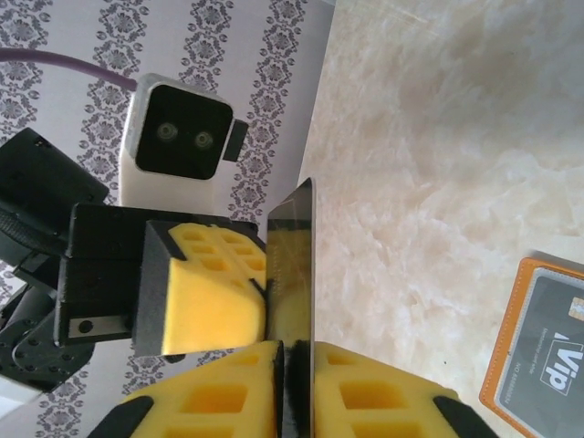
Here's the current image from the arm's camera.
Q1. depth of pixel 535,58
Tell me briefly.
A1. It's 25.4 centimeters away.

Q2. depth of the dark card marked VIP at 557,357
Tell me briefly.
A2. It's 19.9 centimeters away.

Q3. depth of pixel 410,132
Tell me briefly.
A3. It's 37.5 centimeters away.

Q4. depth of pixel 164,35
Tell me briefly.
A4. It's 60.7 centimeters away.

